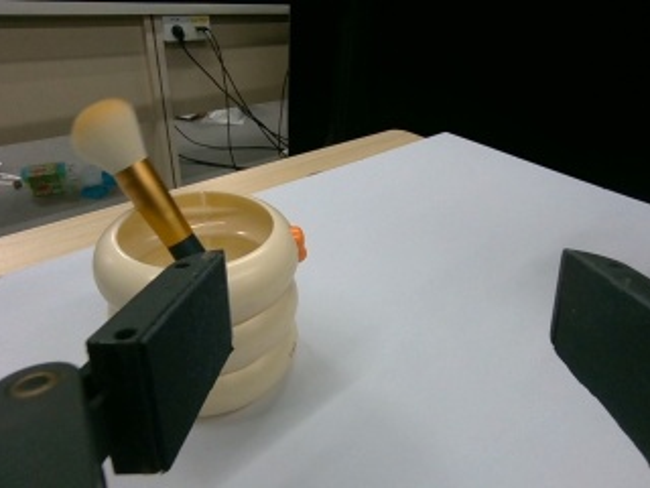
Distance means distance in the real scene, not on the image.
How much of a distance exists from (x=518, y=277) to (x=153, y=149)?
1665 millimetres

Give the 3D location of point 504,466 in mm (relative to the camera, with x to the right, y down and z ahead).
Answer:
(99, 122, 233)

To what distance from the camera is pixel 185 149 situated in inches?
88.97

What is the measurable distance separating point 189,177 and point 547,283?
184.1 centimetres

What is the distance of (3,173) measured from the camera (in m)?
1.988

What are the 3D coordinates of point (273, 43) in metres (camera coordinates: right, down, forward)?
(-0.209, -0.822, 1.828)

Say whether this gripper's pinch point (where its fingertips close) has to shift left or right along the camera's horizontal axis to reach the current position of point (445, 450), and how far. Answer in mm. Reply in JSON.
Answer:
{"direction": "right", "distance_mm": 50}

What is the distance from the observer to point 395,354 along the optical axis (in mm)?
300

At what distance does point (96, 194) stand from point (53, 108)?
47.4 centimetres

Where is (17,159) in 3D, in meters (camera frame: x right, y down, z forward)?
(-1.349, -0.371, 2.033)

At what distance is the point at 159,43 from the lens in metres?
1.540

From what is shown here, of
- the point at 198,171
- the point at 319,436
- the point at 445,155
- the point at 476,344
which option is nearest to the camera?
the point at 319,436

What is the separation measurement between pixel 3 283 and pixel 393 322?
29.3 centimetres

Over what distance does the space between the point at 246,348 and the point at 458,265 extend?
0.231 meters

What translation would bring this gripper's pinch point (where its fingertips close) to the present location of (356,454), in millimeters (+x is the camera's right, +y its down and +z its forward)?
(-1, 106, 125)

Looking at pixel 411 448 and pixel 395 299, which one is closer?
pixel 411 448

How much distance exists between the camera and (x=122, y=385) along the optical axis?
0.067m

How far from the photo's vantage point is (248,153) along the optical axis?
2259 millimetres

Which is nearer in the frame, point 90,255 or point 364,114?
point 90,255

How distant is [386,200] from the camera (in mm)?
495

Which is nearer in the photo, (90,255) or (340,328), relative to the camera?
(340,328)

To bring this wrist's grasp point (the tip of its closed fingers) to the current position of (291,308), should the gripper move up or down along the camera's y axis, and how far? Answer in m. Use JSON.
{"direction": "down", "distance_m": 0.029}

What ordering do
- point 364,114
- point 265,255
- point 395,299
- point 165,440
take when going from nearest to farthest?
point 165,440, point 265,255, point 395,299, point 364,114

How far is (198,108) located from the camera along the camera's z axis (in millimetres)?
1771

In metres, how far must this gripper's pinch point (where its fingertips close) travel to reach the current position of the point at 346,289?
0.246

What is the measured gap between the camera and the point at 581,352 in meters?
0.087

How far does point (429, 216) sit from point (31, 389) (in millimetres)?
437
